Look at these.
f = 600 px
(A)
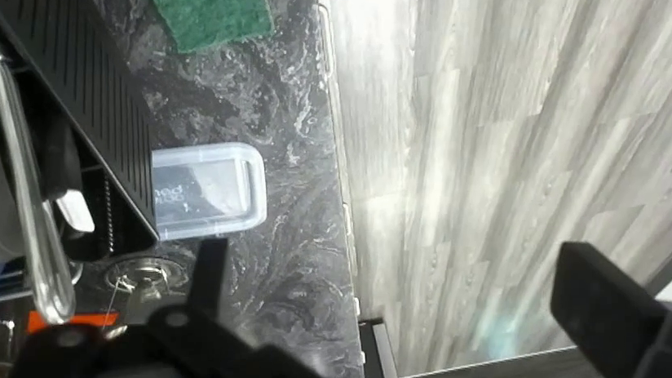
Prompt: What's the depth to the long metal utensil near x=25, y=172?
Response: Estimated at 0.22 metres.

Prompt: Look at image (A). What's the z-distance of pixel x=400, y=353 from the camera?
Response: About 4.68 metres.

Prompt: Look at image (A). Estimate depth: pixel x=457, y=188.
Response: Approximately 2.58 metres.

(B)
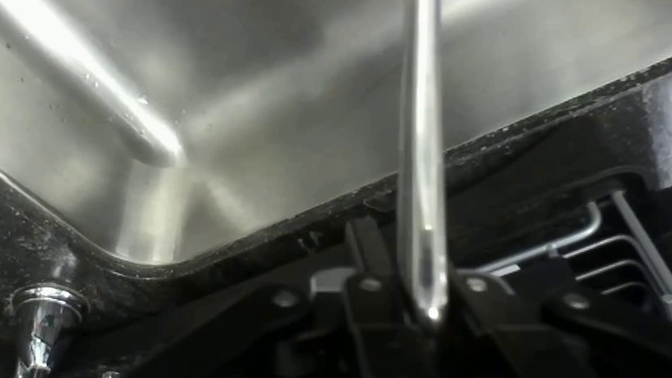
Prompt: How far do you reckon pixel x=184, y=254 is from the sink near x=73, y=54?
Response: They're about 0.16 metres apart.

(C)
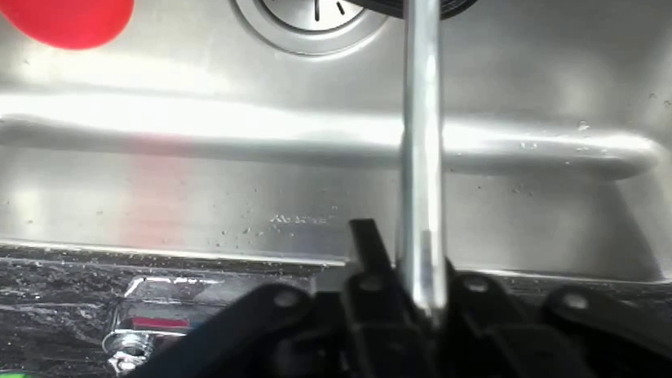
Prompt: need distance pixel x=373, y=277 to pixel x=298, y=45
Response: About 0.32 metres apart.

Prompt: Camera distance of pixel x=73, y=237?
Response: Looks like 0.39 metres.

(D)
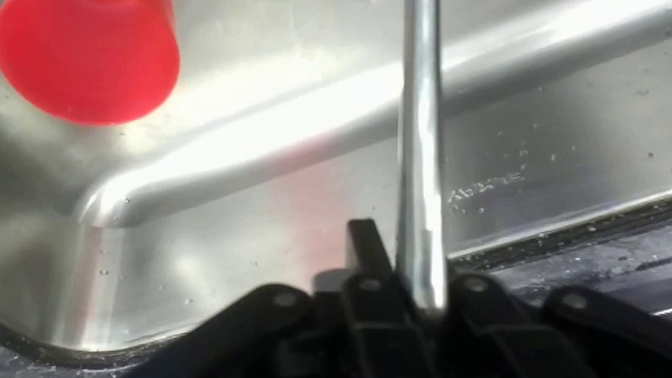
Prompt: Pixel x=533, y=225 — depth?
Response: 0.31 metres or so.

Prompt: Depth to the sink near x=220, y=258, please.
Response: The camera is 0.38 metres from the sink near x=220, y=258.

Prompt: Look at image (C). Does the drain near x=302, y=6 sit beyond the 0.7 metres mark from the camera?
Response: No.

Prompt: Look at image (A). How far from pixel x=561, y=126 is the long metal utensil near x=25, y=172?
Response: Roughly 2.32 metres in a straight line.

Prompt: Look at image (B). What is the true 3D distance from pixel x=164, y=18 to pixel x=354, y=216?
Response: Best guess: 0.19 metres.

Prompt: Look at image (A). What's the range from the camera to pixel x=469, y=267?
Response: Maybe 3.39 metres.

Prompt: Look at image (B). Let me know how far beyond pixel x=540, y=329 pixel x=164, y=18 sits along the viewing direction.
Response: Something like 0.29 metres.

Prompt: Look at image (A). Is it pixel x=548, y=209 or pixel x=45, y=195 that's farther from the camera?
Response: Pixel x=548, y=209 is the more distant one.

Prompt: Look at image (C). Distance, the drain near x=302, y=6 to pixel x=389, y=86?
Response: My estimate is 0.09 metres.

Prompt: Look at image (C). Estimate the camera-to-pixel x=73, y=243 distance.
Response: I'd say 0.39 metres.

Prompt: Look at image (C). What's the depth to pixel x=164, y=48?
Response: I'd estimate 0.42 metres.

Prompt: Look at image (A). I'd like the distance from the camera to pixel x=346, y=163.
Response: Roughly 2.23 metres.

